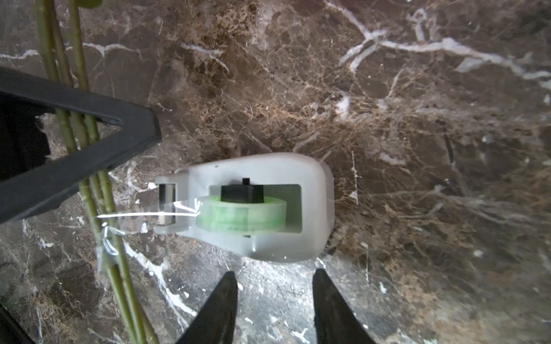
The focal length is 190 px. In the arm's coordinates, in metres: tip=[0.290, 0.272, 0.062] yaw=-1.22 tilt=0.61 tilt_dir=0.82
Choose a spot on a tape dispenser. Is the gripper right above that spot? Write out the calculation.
Tape dispenser: pixel (259, 208)
Going straight down, the gripper lands at: (296, 249)
Error right in the picture ≈ -0.007 m
Error up in the picture ≈ 0.032 m
Picture right, in the arm's axes = (cos(yaw), sin(yaw)) = (cos(-1.22), sin(-1.22)) = (0.344, -0.939)
Picture up, in the arm's axes = (-sin(yaw), cos(yaw)) = (0.939, 0.344)
Move = error right * picture right + error up * picture up = -0.007 * (0.344, -0.939) + 0.032 * (0.939, 0.344) = (0.028, 0.018) m
Goal = tip + move = (0.290, 0.272) + (0.028, 0.018) = (0.318, 0.290) m
Distance to move = sqrt(0.028^2 + 0.018^2) = 0.033 m
Lined up (within 0.02 m)? 0.033 >= 0.02, so no
